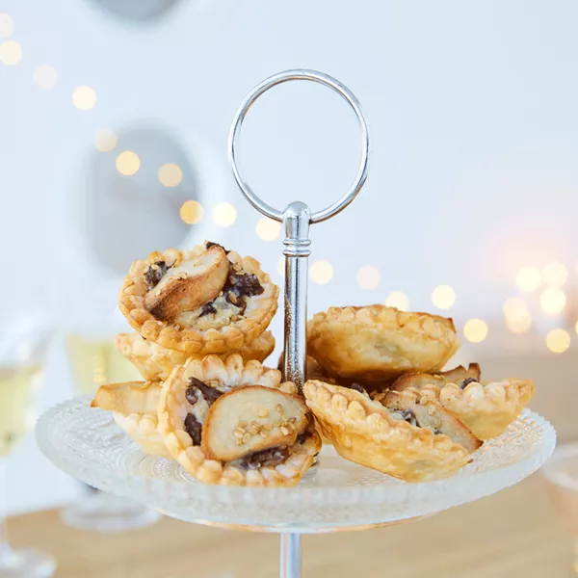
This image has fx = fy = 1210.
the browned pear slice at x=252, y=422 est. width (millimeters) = 24
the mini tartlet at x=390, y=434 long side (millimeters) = 61
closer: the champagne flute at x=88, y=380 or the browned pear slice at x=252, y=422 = browned pear slice
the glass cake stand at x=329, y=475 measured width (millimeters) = 187
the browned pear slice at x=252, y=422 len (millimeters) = 39
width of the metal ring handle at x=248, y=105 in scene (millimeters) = 55
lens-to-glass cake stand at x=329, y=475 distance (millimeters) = 473
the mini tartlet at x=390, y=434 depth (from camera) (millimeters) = 422
